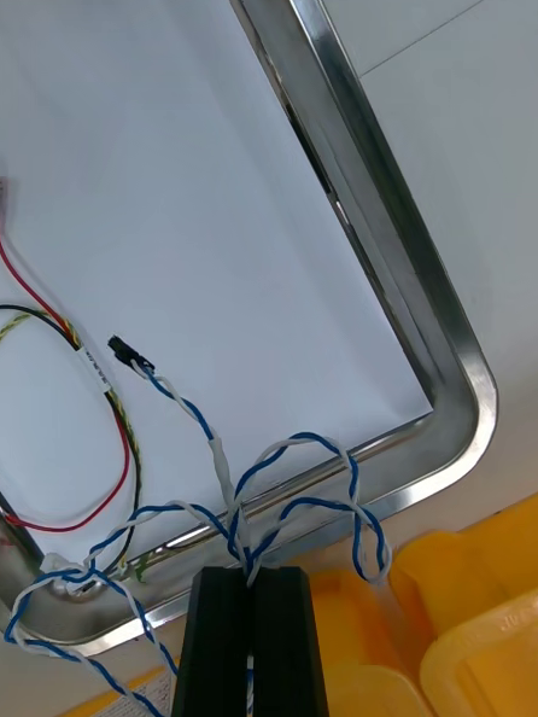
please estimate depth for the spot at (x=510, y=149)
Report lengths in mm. 213mm.
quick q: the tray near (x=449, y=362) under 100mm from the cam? Nope.
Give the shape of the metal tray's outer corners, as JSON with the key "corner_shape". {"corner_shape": "rounded"}
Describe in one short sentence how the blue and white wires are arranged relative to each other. The blue and white wires are twisted together.
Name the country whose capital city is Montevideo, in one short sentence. Montevideo is the capital of Uruguay.
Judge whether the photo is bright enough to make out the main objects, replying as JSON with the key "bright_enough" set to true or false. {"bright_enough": true}
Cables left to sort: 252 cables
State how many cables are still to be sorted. 252 cables
